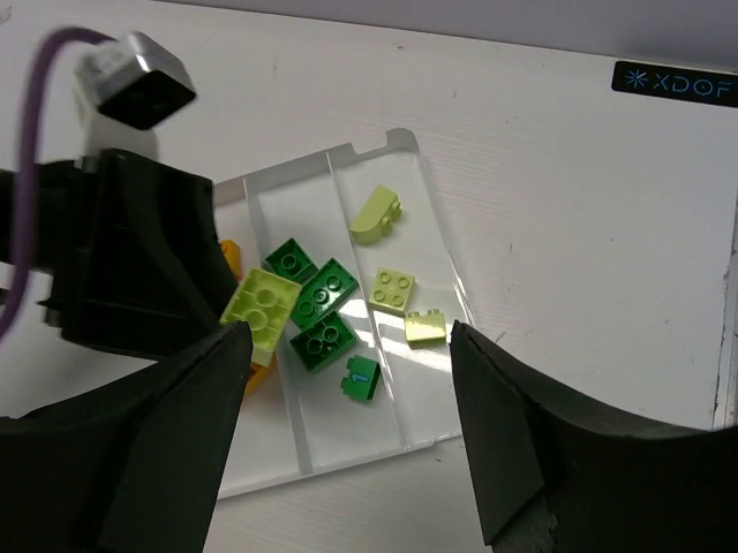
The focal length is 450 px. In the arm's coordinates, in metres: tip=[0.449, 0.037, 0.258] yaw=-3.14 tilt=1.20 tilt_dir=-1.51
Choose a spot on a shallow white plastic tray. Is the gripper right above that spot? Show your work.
Shallow white plastic tray: at (301, 429)
Where the gripper would land: (403, 388)
Offset right in the image ≈ -0.085 m
Offset up in the image ≈ -0.033 m
Image right, in the arm's axes = (cos(yaw), sin(yaw)) = (cos(-3.14), sin(-3.14)) = (-1.000, -0.002)
Image up, in the arm's axes = (-sin(yaw), cos(yaw)) = (0.002, -1.000)
Move = offset right × image right + offset up × image up = -0.085 × (-1.000, -0.002) + (-0.033) × (0.002, -1.000) = (0.085, 0.033) m
Goal = tip + move = (0.449, 0.037) + (0.085, 0.033) = (0.534, 0.070) m
Distance to move = √(0.085² + 0.033²) = 0.091 m
Lined up (within 0.02 m)? 0.091 ≥ 0.02, so no
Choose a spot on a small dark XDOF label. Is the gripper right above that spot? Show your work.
Small dark XDOF label: at (703, 86)
Where the gripper would land: (403, 388)
Offset right in the image ≈ 0.275 m
Offset up in the image ≈ 0.266 m
Image right, in the arm's axes = (cos(yaw), sin(yaw)) = (cos(-3.14), sin(-3.14)) = (-1.000, -0.002)
Image up, in the arm's axes = (-sin(yaw), cos(yaw)) = (0.002, -1.000)
Move = offset right × image right + offset up × image up = 0.275 × (-1.000, -0.002) + 0.266 × (0.002, -1.000) = (-0.274, -0.267) m
Goal = tip + move = (0.449, 0.037) + (-0.274, -0.267) = (0.175, -0.230) m
Distance to move = √((-0.274)² + (-0.267)²) = 0.383 m
Lined up (within 0.02 m)? 0.383 ≥ 0.02, so no
